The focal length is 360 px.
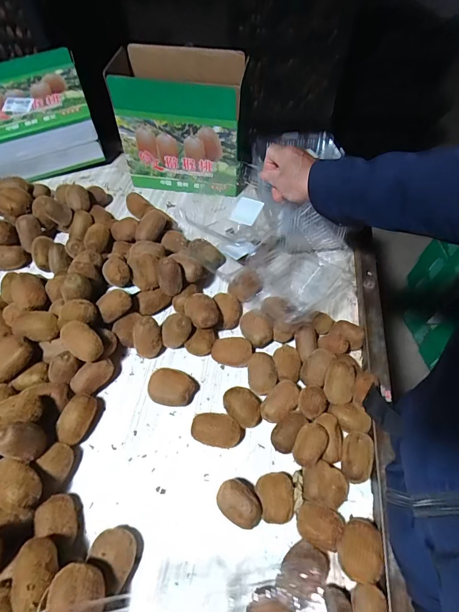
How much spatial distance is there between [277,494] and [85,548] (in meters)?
0.232

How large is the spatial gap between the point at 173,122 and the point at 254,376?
1.684ft

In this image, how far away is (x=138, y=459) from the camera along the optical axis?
486mm

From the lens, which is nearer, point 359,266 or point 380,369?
point 380,369

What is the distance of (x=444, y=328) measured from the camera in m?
1.268

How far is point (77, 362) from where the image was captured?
52.1 cm

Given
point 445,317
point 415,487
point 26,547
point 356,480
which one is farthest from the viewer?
point 445,317

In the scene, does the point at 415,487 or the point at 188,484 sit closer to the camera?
the point at 415,487

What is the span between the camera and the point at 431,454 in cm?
26.8

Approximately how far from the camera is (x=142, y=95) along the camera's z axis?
2.236 feet

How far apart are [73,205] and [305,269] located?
480mm

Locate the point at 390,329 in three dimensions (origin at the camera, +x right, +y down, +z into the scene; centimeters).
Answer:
(64.2, 9.4, 145.0)

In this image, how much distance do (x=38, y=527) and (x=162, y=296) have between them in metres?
0.349

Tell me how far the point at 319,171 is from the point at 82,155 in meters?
0.621

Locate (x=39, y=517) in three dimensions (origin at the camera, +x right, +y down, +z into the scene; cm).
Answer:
(-21.9, 24.4, 41.9)

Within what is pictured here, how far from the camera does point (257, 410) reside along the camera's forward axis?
495mm

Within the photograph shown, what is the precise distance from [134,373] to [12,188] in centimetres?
49.9

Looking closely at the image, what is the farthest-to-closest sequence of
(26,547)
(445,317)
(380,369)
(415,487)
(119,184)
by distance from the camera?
(445,317)
(119,184)
(380,369)
(26,547)
(415,487)

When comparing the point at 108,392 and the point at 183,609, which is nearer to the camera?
the point at 183,609

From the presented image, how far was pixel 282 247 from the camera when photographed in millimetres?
670

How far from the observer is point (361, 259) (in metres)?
0.630

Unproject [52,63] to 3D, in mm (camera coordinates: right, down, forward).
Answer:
(-431, -590, 882)

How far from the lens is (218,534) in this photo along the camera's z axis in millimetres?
435
